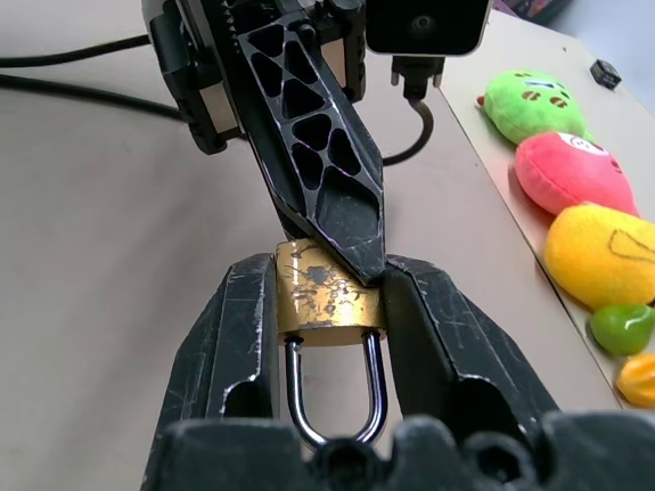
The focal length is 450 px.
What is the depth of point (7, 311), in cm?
16.7
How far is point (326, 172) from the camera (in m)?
0.110
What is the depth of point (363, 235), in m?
0.105
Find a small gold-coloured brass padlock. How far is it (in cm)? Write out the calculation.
Position in the image: (326, 308)
Endpoints: (329, 254), (331, 344)
Size in the image = sqrt((331 - 329)**2 + (344 - 254)**2) = 90 px
Physical size ~ 2.0 cm
Distance = focal length * physical size / size in the image = 450 * 2.0 / 90 = 10.0 cm
